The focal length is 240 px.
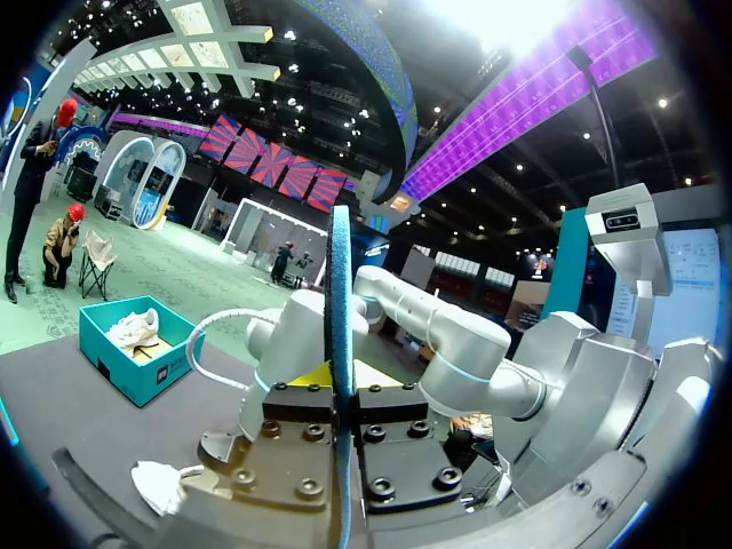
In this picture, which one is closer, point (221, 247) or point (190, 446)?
point (190, 446)

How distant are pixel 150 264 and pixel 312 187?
5.137 m

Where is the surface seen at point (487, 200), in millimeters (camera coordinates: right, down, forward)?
(3778, -2092, 5995)

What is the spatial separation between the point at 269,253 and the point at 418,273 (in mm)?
4417

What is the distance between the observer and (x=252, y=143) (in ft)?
20.704

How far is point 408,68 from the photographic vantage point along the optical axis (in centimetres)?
324.5

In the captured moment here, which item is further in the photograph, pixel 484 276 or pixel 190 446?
pixel 484 276

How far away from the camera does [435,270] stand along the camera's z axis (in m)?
6.938

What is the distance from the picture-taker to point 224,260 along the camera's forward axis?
6.198 meters

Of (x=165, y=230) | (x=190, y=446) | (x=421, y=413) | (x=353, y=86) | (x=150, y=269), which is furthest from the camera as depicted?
(x=165, y=230)

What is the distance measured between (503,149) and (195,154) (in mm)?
8783

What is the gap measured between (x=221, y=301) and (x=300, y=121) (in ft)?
17.564

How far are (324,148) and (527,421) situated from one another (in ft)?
25.961

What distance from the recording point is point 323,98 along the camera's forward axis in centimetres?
474.4

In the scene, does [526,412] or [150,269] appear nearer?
[526,412]

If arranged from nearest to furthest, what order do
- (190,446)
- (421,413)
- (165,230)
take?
(421,413)
(190,446)
(165,230)

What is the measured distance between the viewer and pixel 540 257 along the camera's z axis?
5790 mm

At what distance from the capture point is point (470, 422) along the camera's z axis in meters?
1.577

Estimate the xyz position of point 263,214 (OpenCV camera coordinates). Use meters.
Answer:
(-2.839, -1.819, 6.922)

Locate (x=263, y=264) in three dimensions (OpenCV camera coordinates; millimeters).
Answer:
(-2800, -269, 6980)

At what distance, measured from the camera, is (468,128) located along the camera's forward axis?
3592 mm

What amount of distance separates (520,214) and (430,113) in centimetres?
389.2

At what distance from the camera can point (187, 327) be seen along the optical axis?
693 mm
